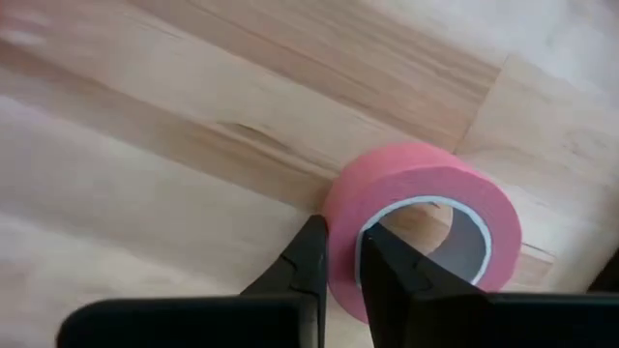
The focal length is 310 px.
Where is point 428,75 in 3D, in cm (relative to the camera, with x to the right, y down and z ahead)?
(4.5, -4.0, 12.3)

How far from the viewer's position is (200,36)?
109mm

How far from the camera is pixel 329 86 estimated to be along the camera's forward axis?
0.120m

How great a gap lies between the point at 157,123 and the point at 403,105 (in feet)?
0.313

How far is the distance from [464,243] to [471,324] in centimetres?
8.3

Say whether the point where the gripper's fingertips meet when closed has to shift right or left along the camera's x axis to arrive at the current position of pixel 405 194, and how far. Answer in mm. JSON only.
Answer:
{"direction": "right", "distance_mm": 18}

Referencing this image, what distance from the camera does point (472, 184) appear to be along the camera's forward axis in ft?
0.322

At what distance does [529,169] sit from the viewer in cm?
14.1

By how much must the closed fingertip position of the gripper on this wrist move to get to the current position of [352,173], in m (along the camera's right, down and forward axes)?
(0.003, -0.019, 0.007)

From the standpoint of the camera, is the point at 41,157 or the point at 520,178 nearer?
the point at 41,157

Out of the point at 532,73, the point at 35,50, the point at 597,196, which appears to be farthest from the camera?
the point at 597,196

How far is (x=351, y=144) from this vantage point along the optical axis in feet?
0.419

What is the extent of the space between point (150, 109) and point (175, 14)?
3.4 cm

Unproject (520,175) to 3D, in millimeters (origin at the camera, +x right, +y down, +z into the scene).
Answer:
(94, 0, 141)

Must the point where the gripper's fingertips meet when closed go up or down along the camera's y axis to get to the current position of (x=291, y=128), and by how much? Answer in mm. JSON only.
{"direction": "up", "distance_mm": 37}

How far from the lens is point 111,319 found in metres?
0.035

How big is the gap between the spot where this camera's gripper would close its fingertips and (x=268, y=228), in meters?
0.039

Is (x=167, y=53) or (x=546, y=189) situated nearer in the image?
(x=167, y=53)

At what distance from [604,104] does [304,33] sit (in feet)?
0.443

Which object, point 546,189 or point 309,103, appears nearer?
point 309,103

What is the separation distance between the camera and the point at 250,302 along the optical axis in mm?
36

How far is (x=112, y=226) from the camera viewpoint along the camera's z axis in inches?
4.93

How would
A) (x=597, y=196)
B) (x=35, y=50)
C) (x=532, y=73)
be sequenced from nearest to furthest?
1. (x=35, y=50)
2. (x=532, y=73)
3. (x=597, y=196)

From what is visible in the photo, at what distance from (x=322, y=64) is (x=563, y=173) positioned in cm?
12.3

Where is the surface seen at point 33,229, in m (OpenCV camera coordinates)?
(-0.111, 0.021, 0.122)

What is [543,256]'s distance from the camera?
15.6 centimetres

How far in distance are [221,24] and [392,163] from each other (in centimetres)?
7.6
